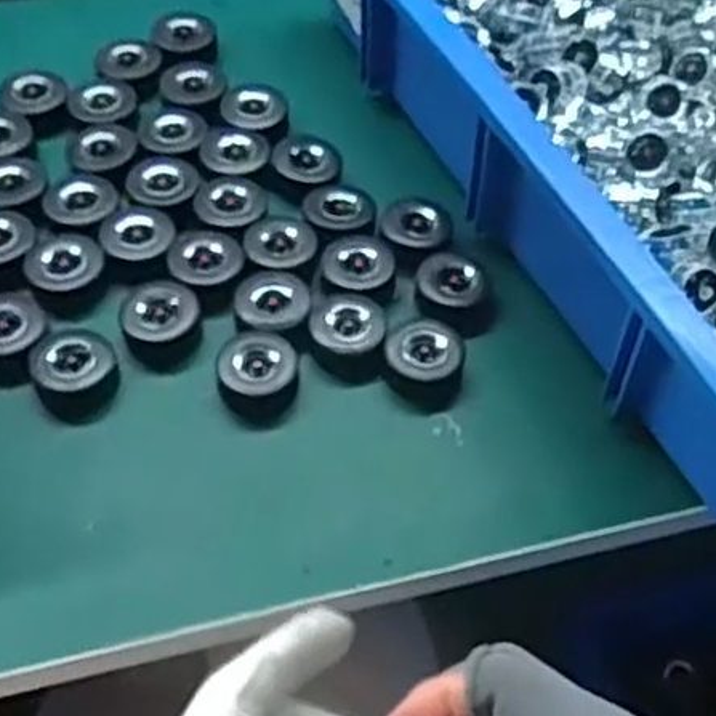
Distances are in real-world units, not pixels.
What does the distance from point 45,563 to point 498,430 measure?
20.7 cm

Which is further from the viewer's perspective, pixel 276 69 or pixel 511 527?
pixel 276 69

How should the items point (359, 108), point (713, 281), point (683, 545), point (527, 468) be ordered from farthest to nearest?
1. point (683, 545)
2. point (359, 108)
3. point (527, 468)
4. point (713, 281)

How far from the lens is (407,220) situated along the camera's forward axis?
20.37 inches

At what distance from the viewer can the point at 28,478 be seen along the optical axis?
1.445ft

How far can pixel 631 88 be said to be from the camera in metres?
0.51

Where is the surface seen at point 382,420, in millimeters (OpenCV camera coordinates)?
(11, 29, 462)

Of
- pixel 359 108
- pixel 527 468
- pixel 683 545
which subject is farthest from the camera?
pixel 683 545

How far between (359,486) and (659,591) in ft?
1.02

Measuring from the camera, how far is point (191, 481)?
0.45 metres

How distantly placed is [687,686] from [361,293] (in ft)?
1.18

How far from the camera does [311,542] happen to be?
0.43m

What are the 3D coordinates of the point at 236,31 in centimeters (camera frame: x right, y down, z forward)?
(-7.6, -20.4, 63.9)

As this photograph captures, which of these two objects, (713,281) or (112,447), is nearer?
(713,281)

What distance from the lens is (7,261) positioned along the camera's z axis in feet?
1.62

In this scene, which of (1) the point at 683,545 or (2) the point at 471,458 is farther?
(1) the point at 683,545

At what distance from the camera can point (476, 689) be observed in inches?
12.60

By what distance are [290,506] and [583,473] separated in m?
0.13

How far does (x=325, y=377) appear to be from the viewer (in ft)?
1.56

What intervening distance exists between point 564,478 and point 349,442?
0.10 metres

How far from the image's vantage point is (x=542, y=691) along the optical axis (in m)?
0.32

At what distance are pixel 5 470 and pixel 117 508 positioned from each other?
5.3 cm

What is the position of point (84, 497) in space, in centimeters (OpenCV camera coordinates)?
(-11.9, 6.1, 43.6)
